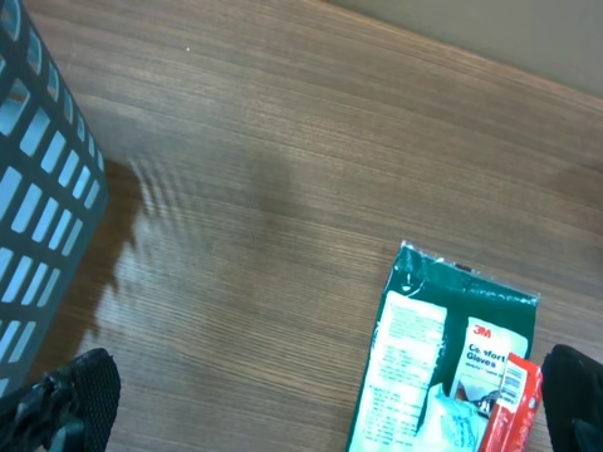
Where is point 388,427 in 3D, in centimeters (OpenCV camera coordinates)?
(6.7, 15.4, 30.6)

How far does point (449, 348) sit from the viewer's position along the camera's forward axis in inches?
12.83

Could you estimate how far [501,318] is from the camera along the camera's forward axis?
0.339 meters

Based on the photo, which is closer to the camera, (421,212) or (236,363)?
(236,363)

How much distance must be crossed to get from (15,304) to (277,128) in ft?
0.801

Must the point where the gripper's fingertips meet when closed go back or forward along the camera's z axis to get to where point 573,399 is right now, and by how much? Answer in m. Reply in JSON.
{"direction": "back", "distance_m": 0.022}

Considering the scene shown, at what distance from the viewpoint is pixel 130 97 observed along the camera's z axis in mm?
388

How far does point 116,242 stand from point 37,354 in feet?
0.325

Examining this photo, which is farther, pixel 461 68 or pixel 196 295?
pixel 461 68

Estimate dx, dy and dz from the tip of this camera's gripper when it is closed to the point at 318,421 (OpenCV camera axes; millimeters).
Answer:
(7, 119, 222)

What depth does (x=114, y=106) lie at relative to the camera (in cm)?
38.5

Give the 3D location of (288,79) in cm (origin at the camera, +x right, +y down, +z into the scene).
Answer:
(-1.3, -14.5, 40.6)

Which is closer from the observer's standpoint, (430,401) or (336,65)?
(430,401)

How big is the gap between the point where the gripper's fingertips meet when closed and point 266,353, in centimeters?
24.7

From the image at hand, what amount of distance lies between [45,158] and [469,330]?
12.74 inches

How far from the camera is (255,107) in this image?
0.394 meters

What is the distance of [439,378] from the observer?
1.045 ft

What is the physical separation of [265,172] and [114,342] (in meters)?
0.185

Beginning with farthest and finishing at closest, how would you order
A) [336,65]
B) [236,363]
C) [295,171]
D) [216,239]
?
[336,65]
[295,171]
[216,239]
[236,363]

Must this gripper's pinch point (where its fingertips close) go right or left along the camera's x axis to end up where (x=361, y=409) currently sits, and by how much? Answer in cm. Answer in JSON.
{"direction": "right", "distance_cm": 4.0}

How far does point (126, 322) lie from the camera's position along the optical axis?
330 millimetres

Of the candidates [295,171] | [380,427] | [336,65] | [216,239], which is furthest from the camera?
[336,65]

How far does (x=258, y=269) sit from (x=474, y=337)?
19.0 cm

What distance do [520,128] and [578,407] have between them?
40.4 centimetres

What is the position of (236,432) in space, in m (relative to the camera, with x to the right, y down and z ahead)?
(-0.049, 0.157, 0.311)

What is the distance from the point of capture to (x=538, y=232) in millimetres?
377

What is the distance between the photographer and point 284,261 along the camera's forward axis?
0.353 meters
